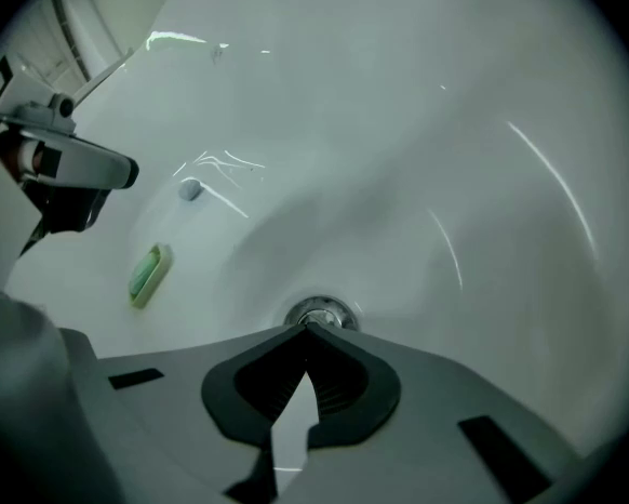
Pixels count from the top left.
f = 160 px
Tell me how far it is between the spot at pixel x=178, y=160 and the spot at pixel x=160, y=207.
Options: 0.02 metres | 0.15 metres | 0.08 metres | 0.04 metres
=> 0.15 metres
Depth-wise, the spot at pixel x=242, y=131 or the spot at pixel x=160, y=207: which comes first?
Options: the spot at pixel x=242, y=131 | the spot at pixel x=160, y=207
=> the spot at pixel x=242, y=131
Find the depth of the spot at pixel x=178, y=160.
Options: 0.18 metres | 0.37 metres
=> 0.37 metres
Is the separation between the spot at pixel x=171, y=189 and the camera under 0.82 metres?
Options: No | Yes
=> Yes
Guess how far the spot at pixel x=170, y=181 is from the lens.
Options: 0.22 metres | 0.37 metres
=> 0.37 metres
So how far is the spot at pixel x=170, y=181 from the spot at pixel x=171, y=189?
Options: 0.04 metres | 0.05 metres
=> 0.05 metres
